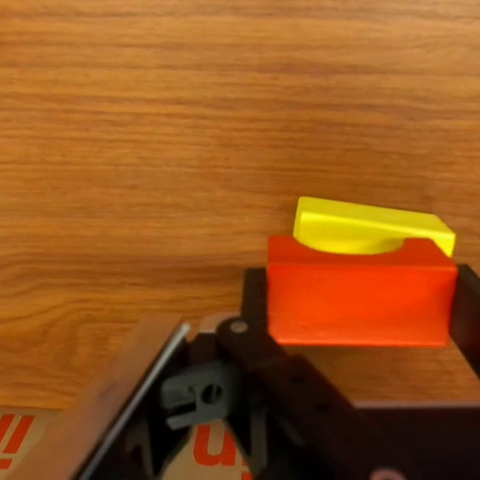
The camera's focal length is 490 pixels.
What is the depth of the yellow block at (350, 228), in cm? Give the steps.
Physical size ≈ 6.5 cm
Opposite edges: (295, 221), (454, 242)
Size in pixels = √((454 − 295)² + (242 − 221)²) = 160 px
Distance from the camera = focal length × physical size / size in pixels = 490 × 6.5 / 160 = 19.9 cm
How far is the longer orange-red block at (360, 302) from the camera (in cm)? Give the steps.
Physical size ≈ 3.0 cm
Opposite edges: (360, 345), (361, 255)
Size in pixels = √((361 − 360)² + (345 − 255)²) = 90 px
Distance from the camera = focal length × physical size / size in pixels = 490 × 3.0 / 90 = 16.3 cm
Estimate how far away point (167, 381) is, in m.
0.106
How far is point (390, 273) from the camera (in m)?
0.156
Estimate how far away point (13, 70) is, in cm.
20.5
